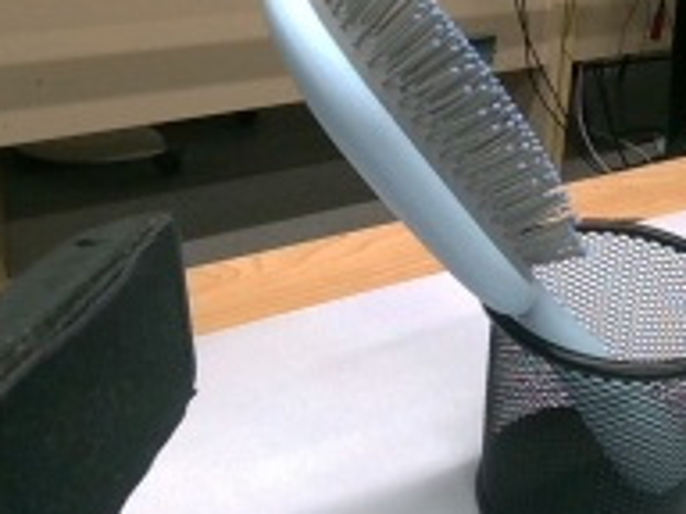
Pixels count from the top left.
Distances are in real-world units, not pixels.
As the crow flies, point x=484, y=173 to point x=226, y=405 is 20.1 cm.
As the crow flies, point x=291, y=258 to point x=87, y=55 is 98.0 cm.
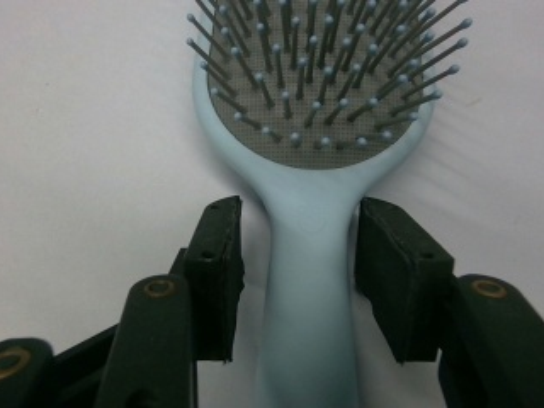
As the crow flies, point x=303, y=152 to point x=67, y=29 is 10.3 cm.
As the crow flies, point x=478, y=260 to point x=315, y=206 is 5.9 cm.
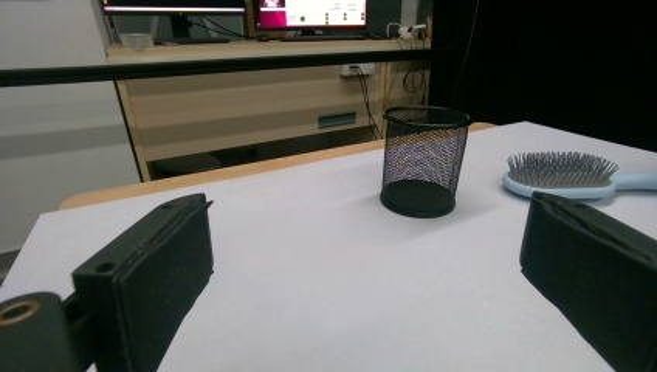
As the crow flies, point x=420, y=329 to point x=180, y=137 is 137.8 cm.
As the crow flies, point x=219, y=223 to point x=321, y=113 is 134.4 cm.
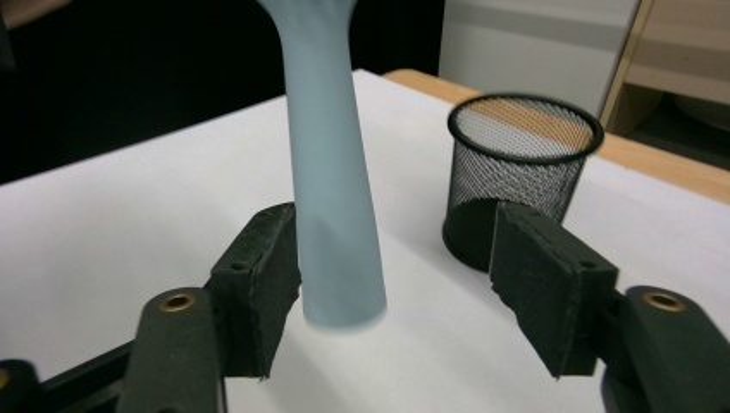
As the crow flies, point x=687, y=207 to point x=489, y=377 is 23.5 cm.
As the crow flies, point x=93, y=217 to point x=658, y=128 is 194.9 cm.
